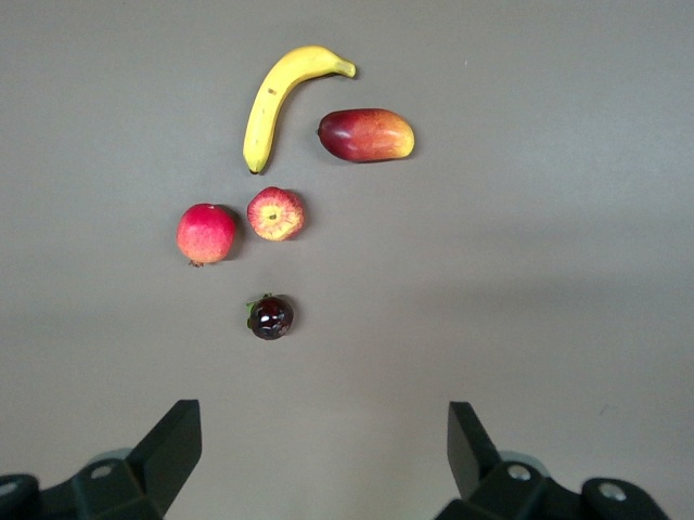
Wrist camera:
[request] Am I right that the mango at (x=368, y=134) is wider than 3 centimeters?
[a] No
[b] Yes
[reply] b
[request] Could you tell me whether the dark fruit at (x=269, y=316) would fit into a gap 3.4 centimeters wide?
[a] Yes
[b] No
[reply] b
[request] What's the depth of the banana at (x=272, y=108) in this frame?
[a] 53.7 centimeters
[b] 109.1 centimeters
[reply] a
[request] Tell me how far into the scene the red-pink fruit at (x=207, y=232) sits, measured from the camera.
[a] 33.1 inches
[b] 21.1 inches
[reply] b
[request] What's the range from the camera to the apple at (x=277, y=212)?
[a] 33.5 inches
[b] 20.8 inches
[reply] b
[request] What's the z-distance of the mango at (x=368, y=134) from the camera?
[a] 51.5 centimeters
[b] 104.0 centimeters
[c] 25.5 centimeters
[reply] a
